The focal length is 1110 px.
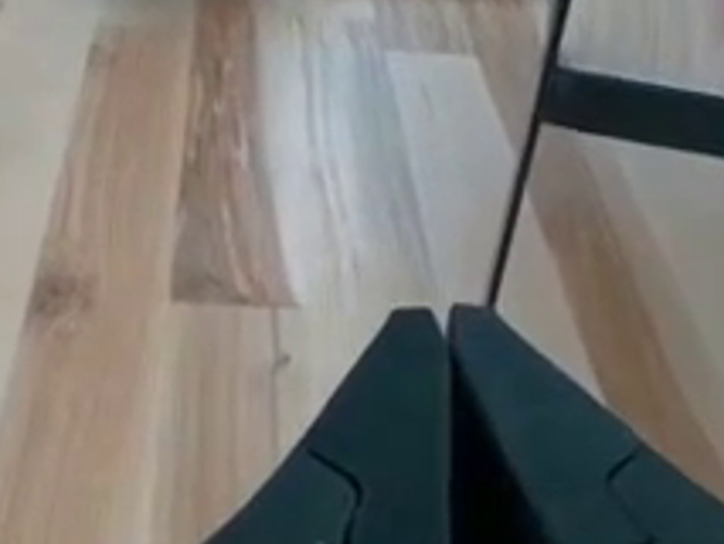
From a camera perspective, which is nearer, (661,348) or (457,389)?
(457,389)

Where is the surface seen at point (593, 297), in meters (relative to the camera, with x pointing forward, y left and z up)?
(0.379, -0.078, -0.008)

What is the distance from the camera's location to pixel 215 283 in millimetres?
359

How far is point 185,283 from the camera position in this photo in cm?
35.7

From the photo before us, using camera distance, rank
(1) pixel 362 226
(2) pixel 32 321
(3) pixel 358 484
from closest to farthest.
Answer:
1. (3) pixel 358 484
2. (2) pixel 32 321
3. (1) pixel 362 226

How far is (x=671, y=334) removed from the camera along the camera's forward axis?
36.8 cm

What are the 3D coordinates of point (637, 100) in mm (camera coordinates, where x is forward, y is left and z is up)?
(186, -46, 29)

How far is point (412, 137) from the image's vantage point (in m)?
0.446

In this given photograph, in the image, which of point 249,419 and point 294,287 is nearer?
point 249,419

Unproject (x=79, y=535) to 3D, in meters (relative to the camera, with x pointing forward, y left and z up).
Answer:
(0.276, 0.071, -0.065)

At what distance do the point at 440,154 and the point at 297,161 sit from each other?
0.194ft

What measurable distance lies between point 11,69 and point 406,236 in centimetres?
18.7

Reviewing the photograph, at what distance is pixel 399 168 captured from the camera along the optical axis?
42.7cm

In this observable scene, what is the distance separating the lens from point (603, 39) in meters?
0.196

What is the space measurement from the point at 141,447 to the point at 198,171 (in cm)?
13.5

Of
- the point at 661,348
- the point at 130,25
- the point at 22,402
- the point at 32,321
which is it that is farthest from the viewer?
the point at 130,25

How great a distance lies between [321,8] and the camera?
52.9 cm

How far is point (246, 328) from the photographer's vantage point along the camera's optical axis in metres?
0.344

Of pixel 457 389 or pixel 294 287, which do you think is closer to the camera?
pixel 457 389

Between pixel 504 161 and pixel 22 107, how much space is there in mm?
194

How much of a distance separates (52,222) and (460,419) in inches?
12.30

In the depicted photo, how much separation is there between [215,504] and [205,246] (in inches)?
4.29

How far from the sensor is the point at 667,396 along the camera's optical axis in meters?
0.346
